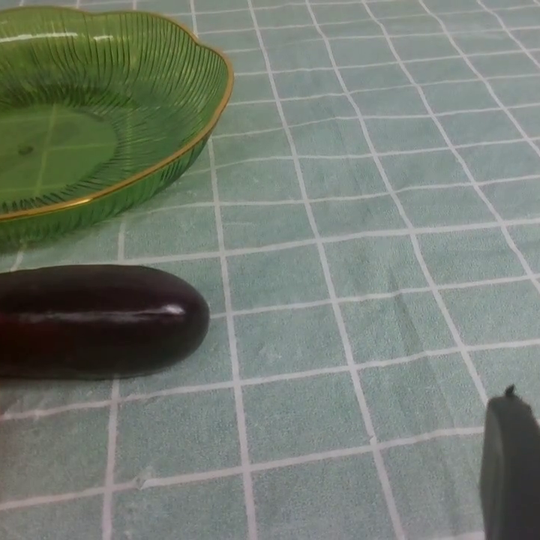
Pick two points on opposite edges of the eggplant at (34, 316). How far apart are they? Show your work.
Actual size ≈ 4.3 cm
Edges: (34, 269), (34, 379)
Size in pixels = 379 - 269 = 110 px
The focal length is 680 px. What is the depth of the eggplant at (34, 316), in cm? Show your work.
Distance from the camera = focal length * actual size / size in pixels = 680 * 4.3 / 110 = 26.6 cm
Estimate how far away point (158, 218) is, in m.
0.360
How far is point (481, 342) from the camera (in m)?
0.295
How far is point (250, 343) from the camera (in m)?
0.295
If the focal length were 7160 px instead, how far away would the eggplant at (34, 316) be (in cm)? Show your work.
Distance from the camera = focal length * actual size / size in pixels = 7160 * 4.3 / 110 = 279.9 cm
